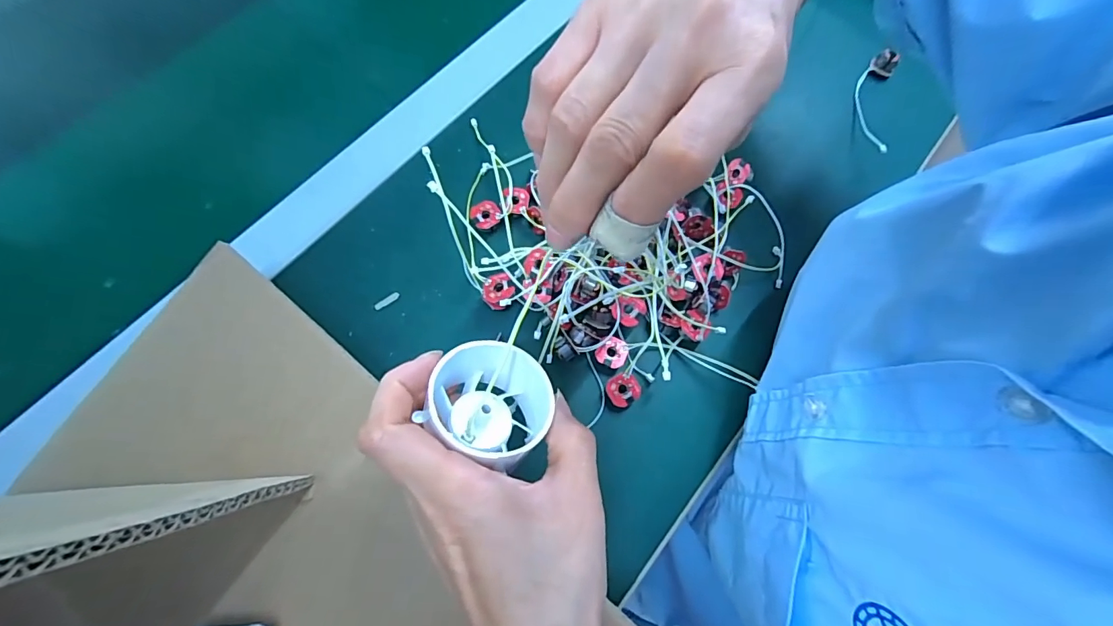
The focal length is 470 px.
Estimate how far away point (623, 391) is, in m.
0.287
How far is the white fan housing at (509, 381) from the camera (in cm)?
20.4
